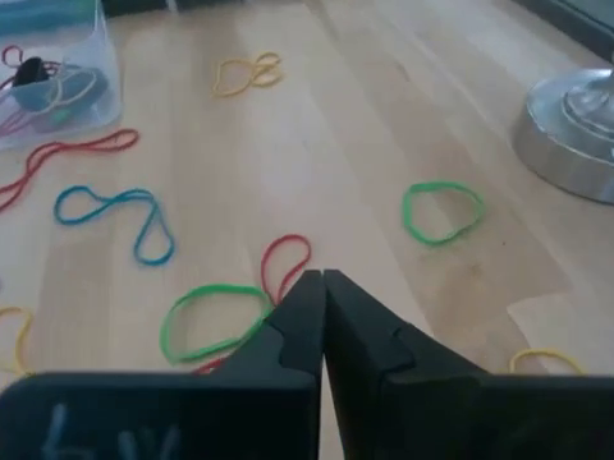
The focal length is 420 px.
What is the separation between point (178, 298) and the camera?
259mm

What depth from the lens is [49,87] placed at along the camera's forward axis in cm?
35.2

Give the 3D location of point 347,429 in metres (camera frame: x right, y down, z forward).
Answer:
(0.008, 0.040, 0.083)

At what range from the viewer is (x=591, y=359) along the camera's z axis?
23.1 centimetres

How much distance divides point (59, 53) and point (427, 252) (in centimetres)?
49.3

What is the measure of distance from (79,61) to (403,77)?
0.308 meters

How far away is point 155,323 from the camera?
9.73 inches

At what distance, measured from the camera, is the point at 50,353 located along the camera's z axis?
23.5 centimetres

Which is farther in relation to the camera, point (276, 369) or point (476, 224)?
point (476, 224)

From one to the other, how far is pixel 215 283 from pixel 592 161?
0.868ft

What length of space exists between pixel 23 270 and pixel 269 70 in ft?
0.994

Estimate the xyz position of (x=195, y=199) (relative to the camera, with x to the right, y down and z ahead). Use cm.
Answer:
(-8.7, -2.3, 31.6)

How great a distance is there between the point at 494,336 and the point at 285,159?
0.201m

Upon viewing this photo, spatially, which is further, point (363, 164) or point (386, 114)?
point (386, 114)

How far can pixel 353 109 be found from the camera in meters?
0.391

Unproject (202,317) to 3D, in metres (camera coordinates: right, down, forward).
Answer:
(-0.064, 0.054, 0.250)

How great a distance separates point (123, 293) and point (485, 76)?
1.270ft

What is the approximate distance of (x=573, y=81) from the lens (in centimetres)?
34.2

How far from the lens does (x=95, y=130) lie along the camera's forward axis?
0.380 meters

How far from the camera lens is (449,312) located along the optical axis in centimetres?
25.1

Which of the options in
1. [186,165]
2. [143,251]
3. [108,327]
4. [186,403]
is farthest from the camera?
[186,165]

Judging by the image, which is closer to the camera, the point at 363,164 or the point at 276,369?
the point at 276,369

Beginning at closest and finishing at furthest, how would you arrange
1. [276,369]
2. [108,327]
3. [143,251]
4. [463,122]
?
[276,369], [108,327], [143,251], [463,122]
